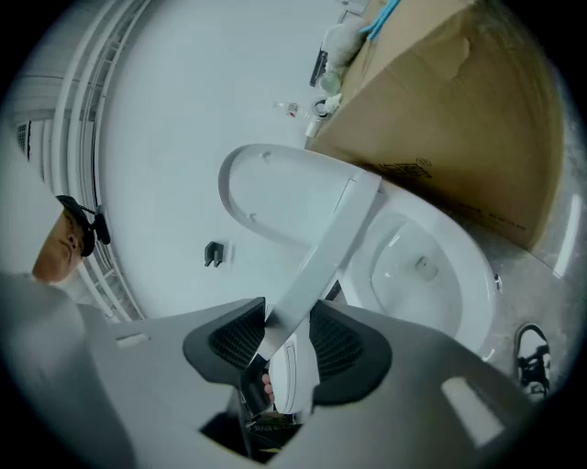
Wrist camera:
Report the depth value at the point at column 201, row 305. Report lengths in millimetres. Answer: 1220
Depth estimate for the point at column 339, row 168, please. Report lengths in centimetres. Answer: 43
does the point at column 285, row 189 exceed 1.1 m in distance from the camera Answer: No.
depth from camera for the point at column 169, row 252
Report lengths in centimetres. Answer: 94
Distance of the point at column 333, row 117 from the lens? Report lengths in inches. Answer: 9
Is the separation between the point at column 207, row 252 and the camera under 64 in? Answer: Yes.
